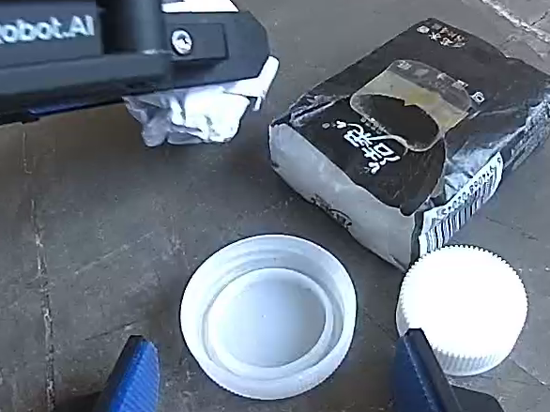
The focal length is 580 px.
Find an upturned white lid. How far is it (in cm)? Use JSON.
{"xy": [269, 314], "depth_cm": 13.7}
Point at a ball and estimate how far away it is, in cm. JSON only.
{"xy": [197, 115], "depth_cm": 14.4}
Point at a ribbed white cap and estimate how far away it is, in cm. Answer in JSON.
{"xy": [462, 308], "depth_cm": 12.4}
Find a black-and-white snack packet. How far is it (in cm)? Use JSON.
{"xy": [413, 129], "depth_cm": 14.0}
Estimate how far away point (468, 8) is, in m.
0.223
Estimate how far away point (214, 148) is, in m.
0.182
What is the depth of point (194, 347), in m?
0.129
